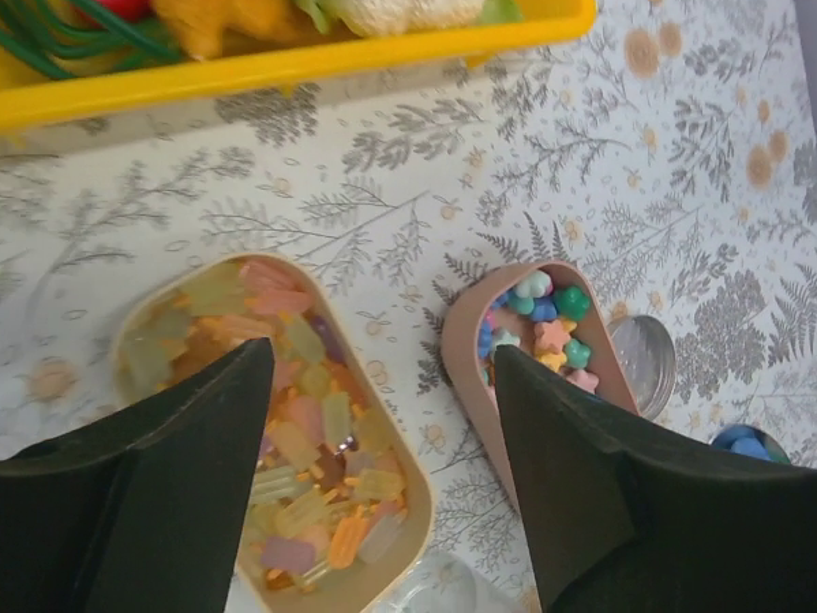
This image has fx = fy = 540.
How far should you strafe to line up with the orange-tan candies near column 308, row 463?
(A) right: 39 mm
(B) left: 39 mm
B
Estimate depth: the yellow bin near column 302, row 67.
(A) 106 mm
(B) 231 mm
B
Right or left: which way to slide the gripper toward the pink tray near column 458, row 340?
(A) right
(B) left
A
Is the closest approach of the TCP's axis to the yellow bin near column 302, row 67 within 20 mm?
(A) Yes
(B) No
B
How much approach distance remains between the fingertips and the pink tray near column 458, row 340?
(A) 38 mm
(B) 96 mm
(C) 24 mm
(D) 61 mm
B
